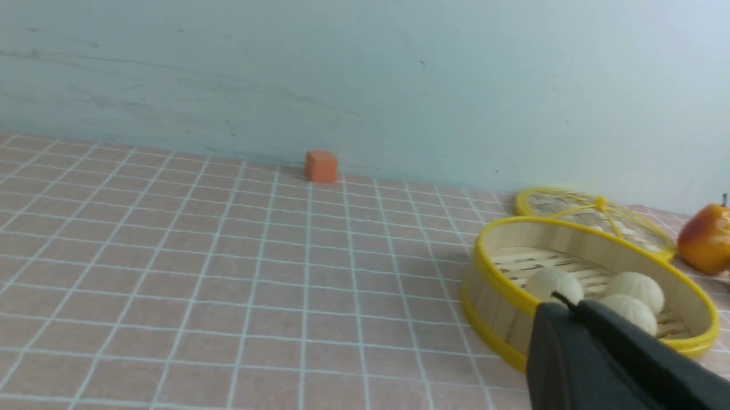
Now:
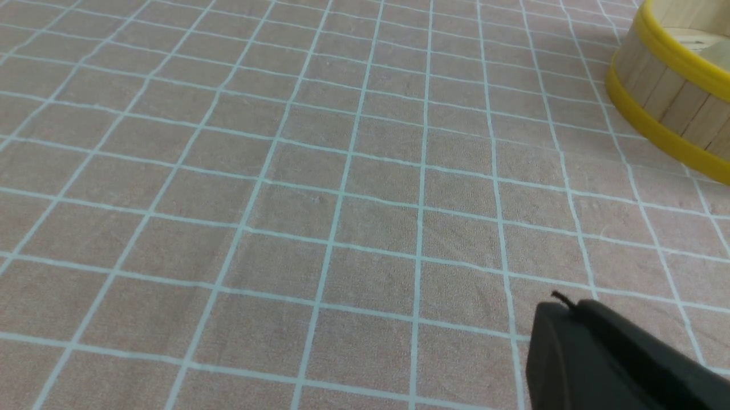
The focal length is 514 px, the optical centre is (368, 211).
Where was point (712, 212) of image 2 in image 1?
out of view
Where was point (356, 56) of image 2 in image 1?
[237, 299]
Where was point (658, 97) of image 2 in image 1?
[500, 323]
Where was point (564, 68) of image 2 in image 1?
[426, 290]
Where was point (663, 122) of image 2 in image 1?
[509, 343]
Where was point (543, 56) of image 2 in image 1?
[408, 280]
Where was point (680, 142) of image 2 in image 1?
[525, 361]
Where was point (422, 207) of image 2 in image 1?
out of view
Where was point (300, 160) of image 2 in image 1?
out of view
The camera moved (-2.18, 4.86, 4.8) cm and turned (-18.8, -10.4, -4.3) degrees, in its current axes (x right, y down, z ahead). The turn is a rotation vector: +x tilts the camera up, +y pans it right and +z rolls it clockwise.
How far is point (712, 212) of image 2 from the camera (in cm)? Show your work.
Same point in image 1: out of view, so can't triangulate
Depth by eye: about 36.1 cm
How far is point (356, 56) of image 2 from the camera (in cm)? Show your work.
Same point in image 1: (237, 299)
Lens distortion: small
Corrected for the turn = (237, 299) rotated by (18.8, 10.4, 4.3) degrees = (334, 122)
Parallax in y = 122 - 56 = 66 px
Pixels from centre = 122 - 211 = -89 px
Depth = (focal length * move down - pixels from centre * move ahead) / parallax = (514 * 4.86 - (-89) * 4.8) / 66 = (2498.04 - (-427.2)) / 66 = 2925.24 / 66 = 44.3 cm
